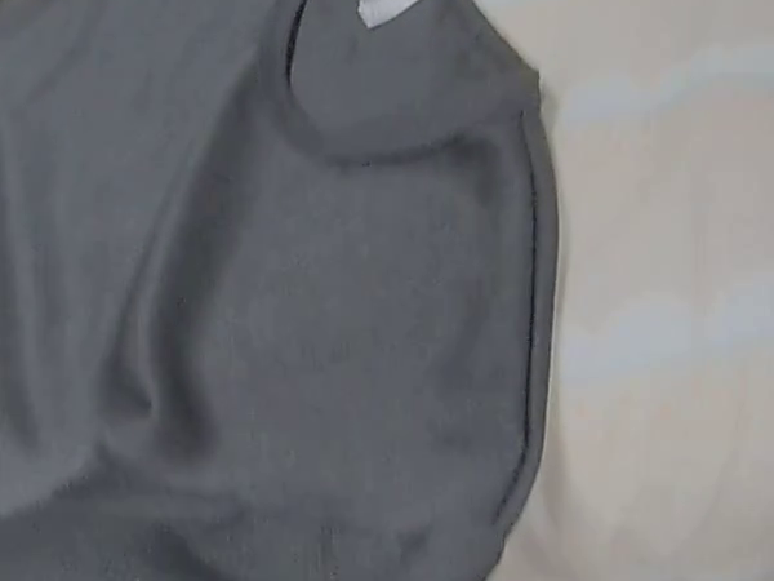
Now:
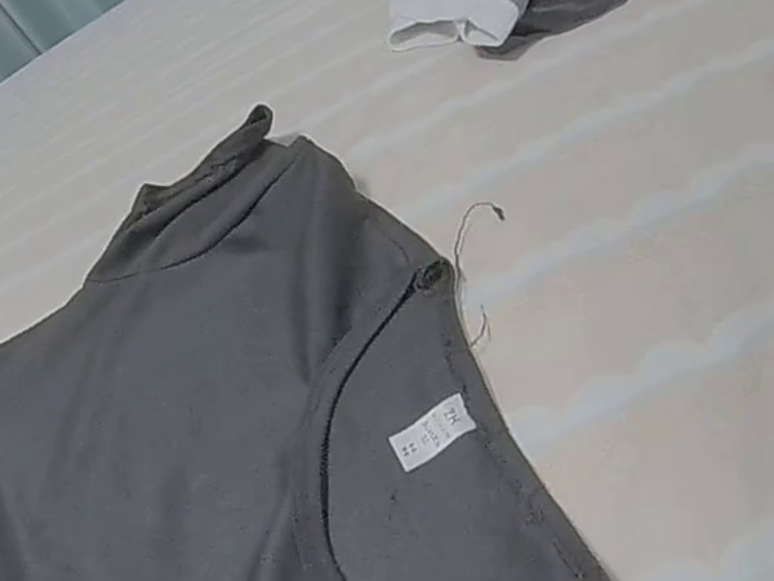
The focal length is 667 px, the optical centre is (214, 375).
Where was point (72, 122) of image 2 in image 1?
out of view
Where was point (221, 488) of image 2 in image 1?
[194, 55]
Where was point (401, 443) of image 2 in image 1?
[368, 6]
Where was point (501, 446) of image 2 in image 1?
[460, 2]
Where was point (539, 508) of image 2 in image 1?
[488, 41]
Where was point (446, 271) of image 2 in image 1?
out of view
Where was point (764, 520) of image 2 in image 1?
[703, 56]
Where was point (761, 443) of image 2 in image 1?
[709, 6]
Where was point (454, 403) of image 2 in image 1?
out of view
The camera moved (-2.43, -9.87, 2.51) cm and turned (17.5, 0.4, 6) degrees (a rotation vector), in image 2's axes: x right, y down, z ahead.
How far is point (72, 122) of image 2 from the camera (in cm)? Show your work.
Same point in image 1: out of view, so can't triangulate
Depth ≈ 80.3 cm
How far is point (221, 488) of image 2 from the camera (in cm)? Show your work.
Same point in image 1: (194, 55)
Lens distortion: too large to triangulate
Depth ≈ 28.7 cm
